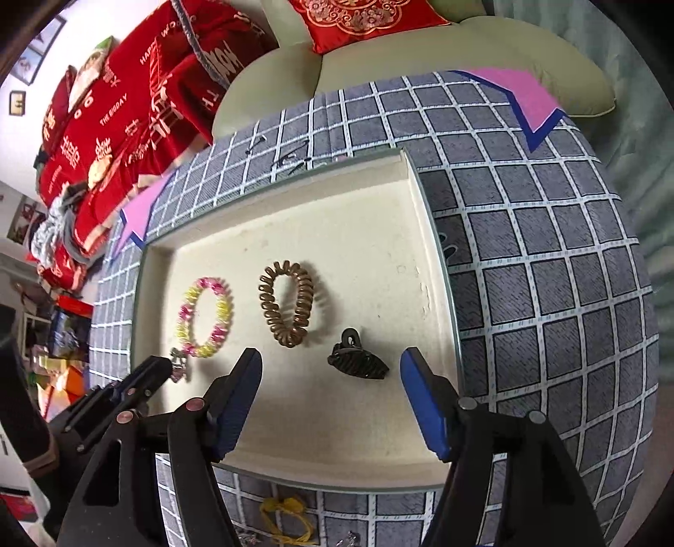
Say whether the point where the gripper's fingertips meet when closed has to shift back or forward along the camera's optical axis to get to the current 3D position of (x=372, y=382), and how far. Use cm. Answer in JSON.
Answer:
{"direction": "forward", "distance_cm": 2.3}

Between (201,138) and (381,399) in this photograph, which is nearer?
(381,399)

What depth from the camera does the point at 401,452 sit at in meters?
0.134

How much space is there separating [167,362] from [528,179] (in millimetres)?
326

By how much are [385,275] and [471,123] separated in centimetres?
17.2

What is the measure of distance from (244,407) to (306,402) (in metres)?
0.083

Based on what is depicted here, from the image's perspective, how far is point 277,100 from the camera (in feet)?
1.330

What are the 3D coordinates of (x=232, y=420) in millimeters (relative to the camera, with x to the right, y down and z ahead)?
(-33, 45, 76)

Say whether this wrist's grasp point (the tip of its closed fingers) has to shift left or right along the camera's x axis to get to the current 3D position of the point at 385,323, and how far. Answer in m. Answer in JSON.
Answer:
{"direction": "right", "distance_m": 0.033}

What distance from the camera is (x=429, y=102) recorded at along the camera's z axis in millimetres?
198

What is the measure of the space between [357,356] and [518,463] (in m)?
0.103

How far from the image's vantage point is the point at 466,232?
0.158 metres

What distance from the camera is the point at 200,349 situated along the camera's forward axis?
19.8 centimetres

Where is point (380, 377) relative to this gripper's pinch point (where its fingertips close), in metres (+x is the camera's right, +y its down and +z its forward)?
(0.029, 0.017, 0.018)

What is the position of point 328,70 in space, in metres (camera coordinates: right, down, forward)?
(-0.005, -0.509, 0.450)

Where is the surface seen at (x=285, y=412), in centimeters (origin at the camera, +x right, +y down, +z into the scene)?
(-3.2, 8.8, 16.5)

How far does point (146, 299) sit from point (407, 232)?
270mm

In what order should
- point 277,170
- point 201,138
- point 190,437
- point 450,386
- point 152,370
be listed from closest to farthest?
point 190,437 → point 450,386 → point 152,370 → point 277,170 → point 201,138

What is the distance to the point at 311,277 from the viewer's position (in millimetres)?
185

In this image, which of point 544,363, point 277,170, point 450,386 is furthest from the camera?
point 277,170

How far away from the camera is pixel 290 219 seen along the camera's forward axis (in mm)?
208

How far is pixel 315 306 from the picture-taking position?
0.585ft

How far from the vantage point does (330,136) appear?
0.224m

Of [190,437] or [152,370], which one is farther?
[152,370]

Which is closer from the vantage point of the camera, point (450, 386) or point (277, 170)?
point (450, 386)

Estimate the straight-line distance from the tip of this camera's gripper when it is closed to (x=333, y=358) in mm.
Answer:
19

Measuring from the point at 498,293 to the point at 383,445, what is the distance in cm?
12.1
